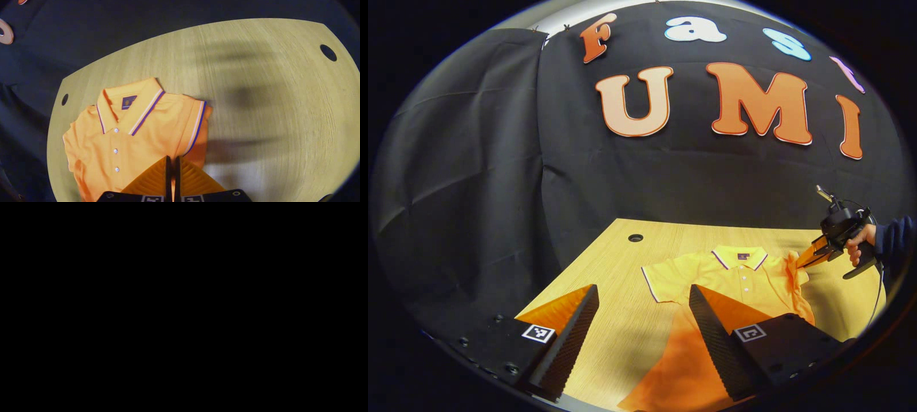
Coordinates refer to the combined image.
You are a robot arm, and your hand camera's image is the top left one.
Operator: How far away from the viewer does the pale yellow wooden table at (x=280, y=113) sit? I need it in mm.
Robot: 165 mm.
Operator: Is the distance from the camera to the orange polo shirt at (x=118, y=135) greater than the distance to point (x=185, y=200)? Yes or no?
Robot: Yes
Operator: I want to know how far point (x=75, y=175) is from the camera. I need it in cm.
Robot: Roughly 21.2 cm.
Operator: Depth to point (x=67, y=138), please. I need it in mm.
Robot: Roughly 289 mm.
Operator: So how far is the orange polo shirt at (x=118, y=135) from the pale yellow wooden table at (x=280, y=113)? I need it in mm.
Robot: Just about 284 mm.
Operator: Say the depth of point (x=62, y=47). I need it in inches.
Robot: Approximately 11.4 in.
